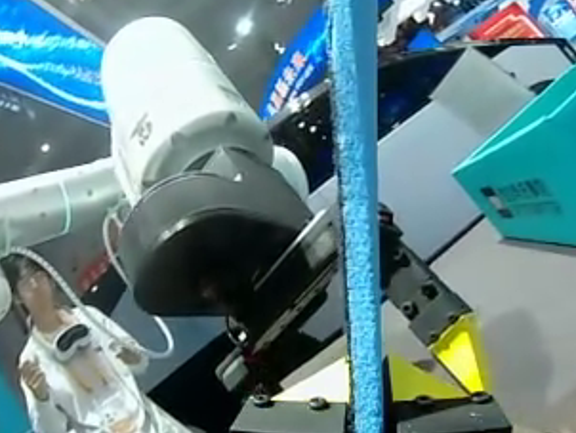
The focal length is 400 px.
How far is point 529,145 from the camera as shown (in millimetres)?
304

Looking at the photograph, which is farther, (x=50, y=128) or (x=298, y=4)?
(x=298, y=4)

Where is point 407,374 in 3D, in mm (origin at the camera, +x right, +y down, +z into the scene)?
(29, 41, 95)

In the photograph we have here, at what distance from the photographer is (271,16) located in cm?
613.0

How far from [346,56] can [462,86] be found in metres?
0.739

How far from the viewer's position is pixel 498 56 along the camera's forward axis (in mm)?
2355

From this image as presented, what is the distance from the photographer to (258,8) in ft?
19.549

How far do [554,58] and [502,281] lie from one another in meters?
2.737

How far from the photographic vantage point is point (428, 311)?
6.17 inches

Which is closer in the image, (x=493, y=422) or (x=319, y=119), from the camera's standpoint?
(x=493, y=422)

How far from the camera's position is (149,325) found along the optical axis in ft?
9.168

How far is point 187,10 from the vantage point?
5.525 metres

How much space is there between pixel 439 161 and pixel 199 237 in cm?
248.0

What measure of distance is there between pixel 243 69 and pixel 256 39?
554 millimetres

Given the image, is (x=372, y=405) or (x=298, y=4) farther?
(x=298, y=4)

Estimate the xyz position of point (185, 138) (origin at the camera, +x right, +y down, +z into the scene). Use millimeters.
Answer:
(-61, -45, 232)

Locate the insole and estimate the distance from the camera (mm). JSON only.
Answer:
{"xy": [357, 155], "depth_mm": 72}

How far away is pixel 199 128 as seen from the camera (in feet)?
0.764
